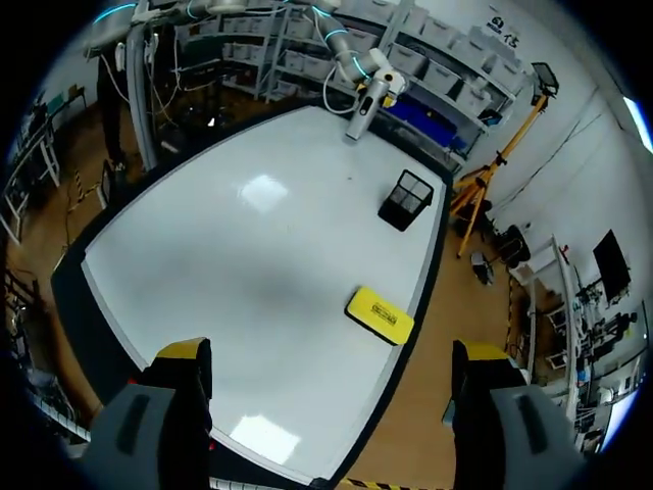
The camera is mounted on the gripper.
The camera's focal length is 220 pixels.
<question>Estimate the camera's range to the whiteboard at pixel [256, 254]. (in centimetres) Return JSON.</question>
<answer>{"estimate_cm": 33.3}</answer>
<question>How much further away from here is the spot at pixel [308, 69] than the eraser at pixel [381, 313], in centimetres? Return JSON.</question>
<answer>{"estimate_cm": 133.5}</answer>
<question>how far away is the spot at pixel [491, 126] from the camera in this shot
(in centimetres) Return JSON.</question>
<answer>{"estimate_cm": 123.4}</answer>
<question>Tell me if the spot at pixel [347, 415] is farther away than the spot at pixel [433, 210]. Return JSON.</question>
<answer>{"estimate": false}</answer>
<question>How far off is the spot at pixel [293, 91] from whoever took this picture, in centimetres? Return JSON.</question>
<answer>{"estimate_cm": 196.5}</answer>
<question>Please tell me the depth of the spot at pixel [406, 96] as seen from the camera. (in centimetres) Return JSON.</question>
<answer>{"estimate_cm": 172.0}</answer>
